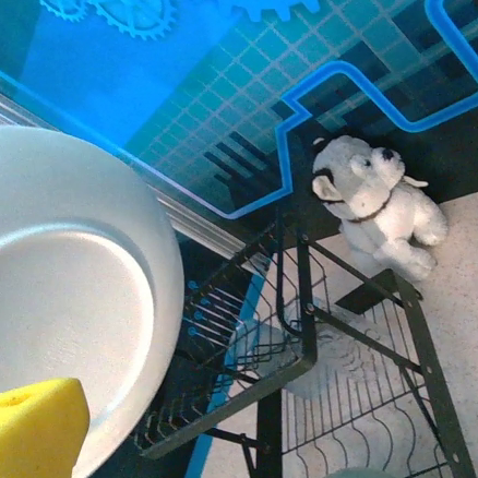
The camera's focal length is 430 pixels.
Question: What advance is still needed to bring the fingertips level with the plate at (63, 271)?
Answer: I'd say 4.0 inches.

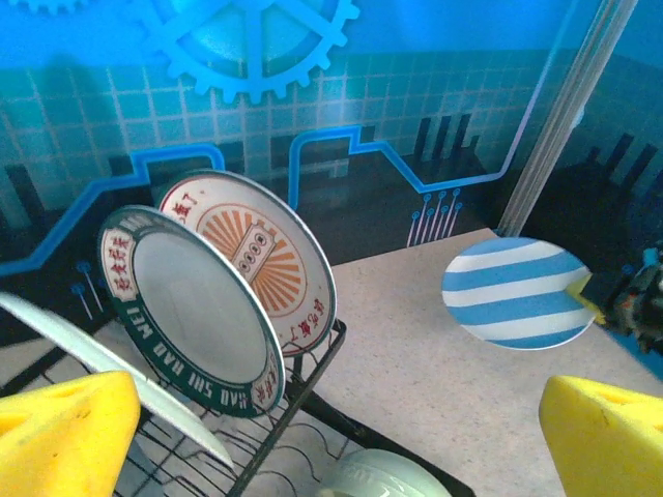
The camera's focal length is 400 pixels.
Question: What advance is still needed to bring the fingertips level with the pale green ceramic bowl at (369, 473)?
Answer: I'd say 6.7 inches.

